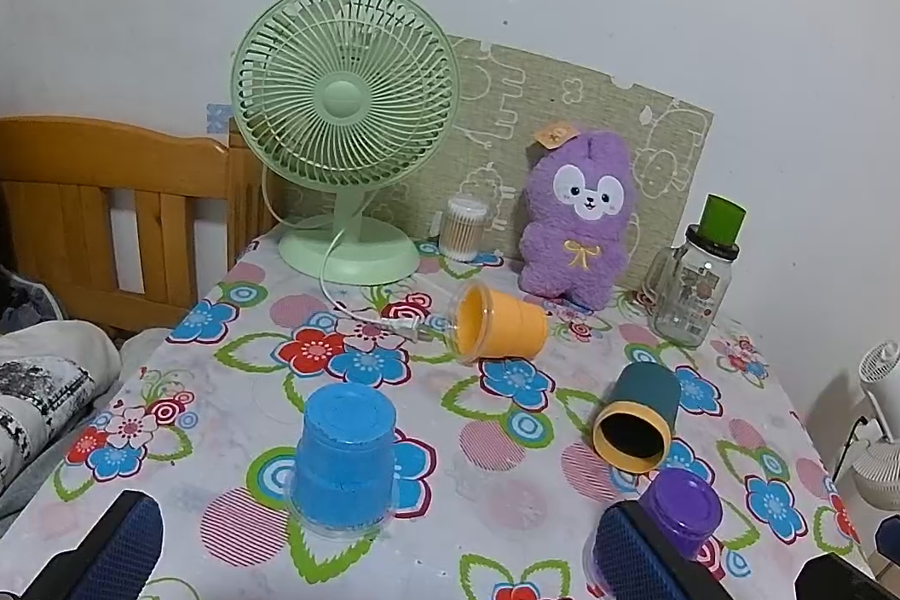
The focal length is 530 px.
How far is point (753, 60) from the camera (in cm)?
49.2
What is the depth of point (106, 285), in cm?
84.8
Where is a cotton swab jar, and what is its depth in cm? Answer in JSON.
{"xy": [463, 227], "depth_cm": 66.6}
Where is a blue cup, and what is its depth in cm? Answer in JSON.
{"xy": [343, 460], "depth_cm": 29.3}
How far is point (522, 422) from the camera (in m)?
0.43
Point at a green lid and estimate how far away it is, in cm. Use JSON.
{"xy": [724, 220], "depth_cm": 50.2}
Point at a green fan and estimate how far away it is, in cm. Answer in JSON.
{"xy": [345, 126], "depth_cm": 45.8}
